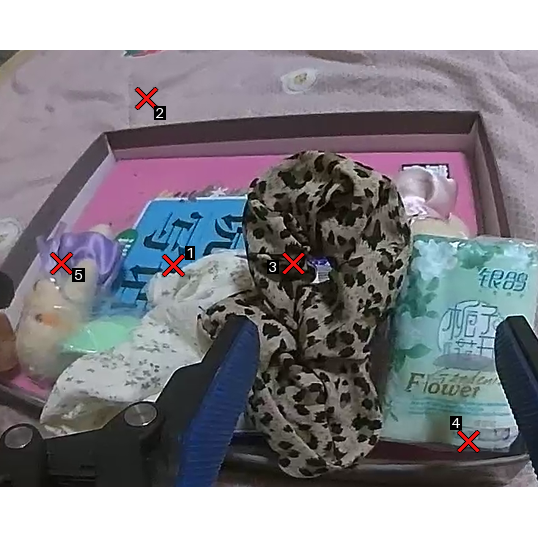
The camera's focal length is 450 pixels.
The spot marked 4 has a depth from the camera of 5.5 in.
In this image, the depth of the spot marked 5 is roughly 9.9 in.
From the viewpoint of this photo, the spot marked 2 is 16.4 in away.
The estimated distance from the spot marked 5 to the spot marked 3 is 6.6 in.
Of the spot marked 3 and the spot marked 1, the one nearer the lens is the spot marked 3.
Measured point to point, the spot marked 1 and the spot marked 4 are 7.6 in apart.
